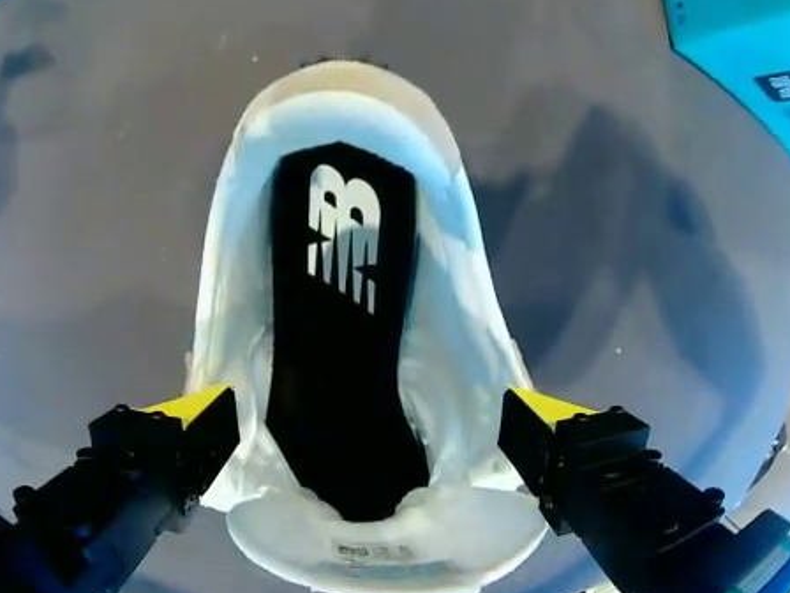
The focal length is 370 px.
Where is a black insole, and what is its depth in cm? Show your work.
Location: (342, 336)
Endpoints: (273, 335), (402, 329)
Apparent span = sqrt((402 - 273)^2 + (335 - 329)^2) = 129 px
Actual span: about 5.6 cm
Distance from the camera = focal length * actual span / apparent span = 370 * 5.6 / 129 = 16.1 cm
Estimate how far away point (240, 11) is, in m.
0.17
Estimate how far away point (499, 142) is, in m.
0.19
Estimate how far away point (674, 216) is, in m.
0.21
